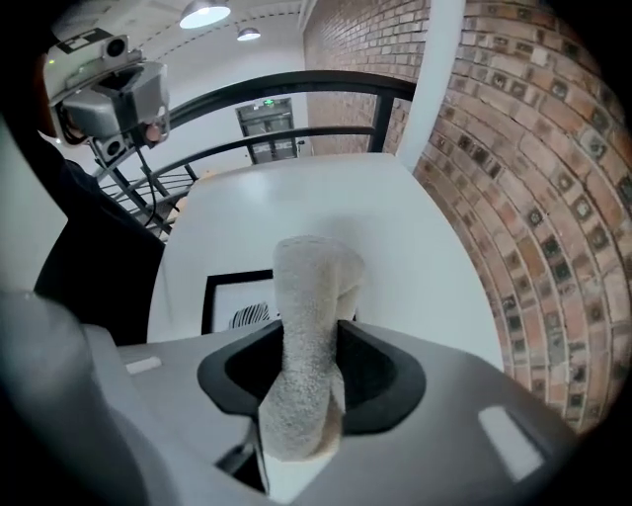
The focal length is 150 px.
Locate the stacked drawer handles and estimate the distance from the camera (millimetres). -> Can't see any stacked drawer handles
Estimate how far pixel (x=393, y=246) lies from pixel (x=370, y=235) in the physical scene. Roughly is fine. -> Approximately 40 millimeters
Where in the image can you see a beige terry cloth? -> (x=311, y=297)
